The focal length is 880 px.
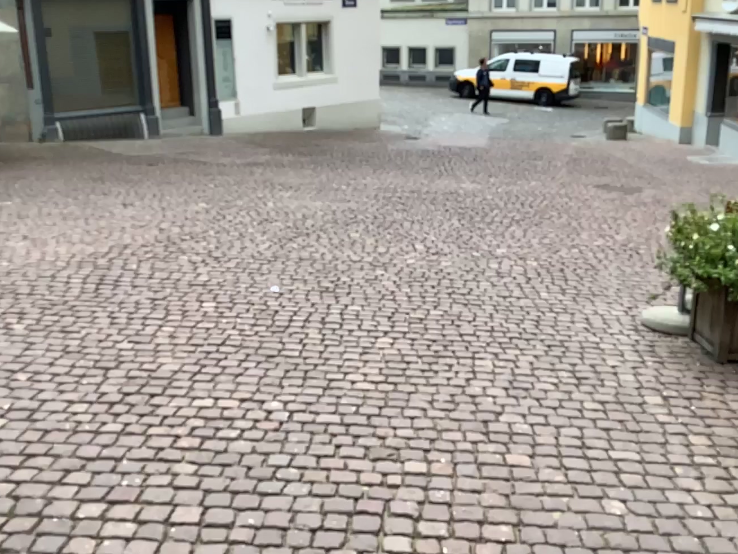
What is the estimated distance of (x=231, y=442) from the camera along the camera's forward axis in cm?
348

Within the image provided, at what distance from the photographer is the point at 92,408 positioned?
12.3 ft

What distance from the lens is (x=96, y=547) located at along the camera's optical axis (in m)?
2.70

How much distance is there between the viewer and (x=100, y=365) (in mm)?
4243

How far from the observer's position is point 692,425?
384 cm

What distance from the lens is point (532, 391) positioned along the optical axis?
4.17 m

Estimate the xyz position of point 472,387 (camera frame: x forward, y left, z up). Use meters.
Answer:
(4.20, -0.49, -0.52)

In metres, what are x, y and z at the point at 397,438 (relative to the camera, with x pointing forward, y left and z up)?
(3.60, -0.11, -0.65)

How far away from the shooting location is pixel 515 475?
130 inches

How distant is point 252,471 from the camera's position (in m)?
3.24

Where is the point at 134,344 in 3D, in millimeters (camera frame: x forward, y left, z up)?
(4581, 1213, -351)

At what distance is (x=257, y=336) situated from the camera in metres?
4.83
